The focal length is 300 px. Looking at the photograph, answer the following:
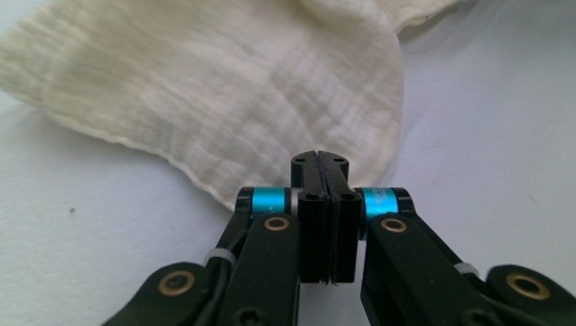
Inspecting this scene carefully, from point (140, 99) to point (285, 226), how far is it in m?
0.084

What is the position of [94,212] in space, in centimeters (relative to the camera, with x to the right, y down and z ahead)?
(-8.1, 2.1, 12.2)

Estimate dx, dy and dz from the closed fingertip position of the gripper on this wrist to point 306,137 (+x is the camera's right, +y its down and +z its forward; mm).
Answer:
(-2, -18, 11)

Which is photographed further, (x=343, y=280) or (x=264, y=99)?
(x=264, y=99)

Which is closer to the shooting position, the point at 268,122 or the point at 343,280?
the point at 343,280

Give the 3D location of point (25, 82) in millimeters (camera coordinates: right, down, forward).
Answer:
(-91, -28, 102)

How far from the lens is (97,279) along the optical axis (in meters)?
0.109

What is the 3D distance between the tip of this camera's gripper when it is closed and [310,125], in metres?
0.027

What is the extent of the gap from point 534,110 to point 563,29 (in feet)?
0.269

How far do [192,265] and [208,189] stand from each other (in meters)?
0.050

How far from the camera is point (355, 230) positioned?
0.256 feet

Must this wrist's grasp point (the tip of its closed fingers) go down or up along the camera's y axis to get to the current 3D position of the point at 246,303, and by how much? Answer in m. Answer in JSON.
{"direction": "down", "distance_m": 0.017}

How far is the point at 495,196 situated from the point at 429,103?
55 millimetres

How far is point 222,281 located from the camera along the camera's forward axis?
60mm

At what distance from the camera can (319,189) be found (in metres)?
0.082

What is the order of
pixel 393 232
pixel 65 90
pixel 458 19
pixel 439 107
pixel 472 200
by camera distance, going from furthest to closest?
1. pixel 458 19
2. pixel 439 107
3. pixel 472 200
4. pixel 65 90
5. pixel 393 232

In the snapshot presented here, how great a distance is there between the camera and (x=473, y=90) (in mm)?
160

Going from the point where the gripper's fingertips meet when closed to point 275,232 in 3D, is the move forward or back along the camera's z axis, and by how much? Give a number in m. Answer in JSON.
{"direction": "back", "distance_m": 0.044}

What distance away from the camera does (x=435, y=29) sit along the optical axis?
0.186 m

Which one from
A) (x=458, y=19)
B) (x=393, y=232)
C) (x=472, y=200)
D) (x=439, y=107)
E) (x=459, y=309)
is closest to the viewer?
(x=459, y=309)

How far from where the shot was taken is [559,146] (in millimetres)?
144

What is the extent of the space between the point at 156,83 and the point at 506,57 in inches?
7.63

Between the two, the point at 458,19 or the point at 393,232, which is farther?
the point at 458,19

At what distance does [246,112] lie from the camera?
117mm

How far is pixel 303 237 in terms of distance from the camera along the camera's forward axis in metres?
0.079

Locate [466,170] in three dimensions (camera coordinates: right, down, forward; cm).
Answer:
(8.3, 0.3, 13.6)
